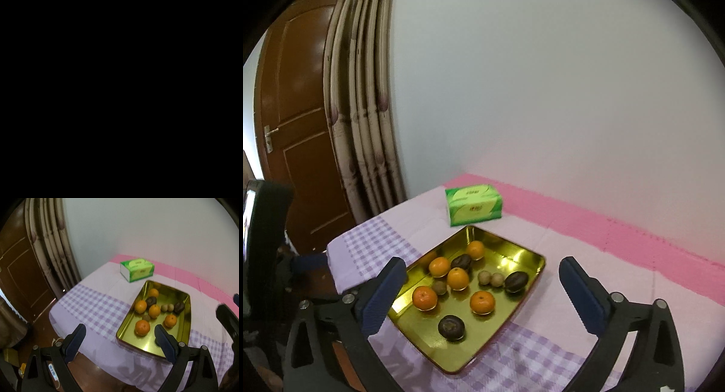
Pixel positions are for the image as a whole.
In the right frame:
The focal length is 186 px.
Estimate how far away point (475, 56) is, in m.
0.494
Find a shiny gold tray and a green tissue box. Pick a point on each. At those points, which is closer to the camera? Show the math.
Shiny gold tray: pixel (532, 265), depth: about 31.5 cm
Green tissue box: pixel (474, 204), depth: about 43.9 cm
Comparison: 31.5 < 43.9
Closer: shiny gold tray
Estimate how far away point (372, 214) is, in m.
1.127
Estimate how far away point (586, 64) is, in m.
0.314
